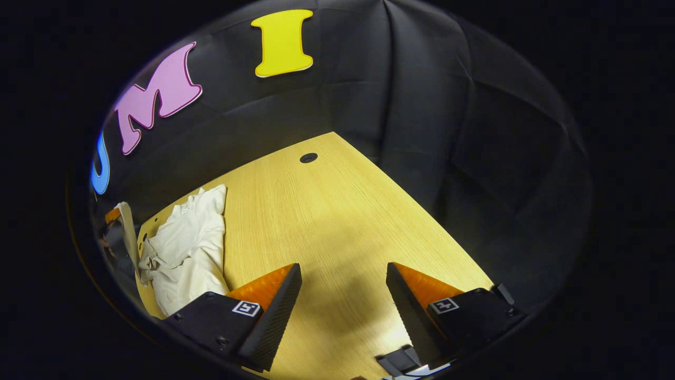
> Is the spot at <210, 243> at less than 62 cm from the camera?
Yep
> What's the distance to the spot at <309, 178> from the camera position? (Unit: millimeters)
Roughly 417 mm
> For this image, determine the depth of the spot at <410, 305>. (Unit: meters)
Roughly 0.074 m
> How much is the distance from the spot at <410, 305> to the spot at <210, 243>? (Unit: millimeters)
Roughly 378 mm
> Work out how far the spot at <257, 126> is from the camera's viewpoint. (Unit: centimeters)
Roughly 45.2 cm
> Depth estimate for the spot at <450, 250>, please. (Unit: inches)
Roughly 8.4 in
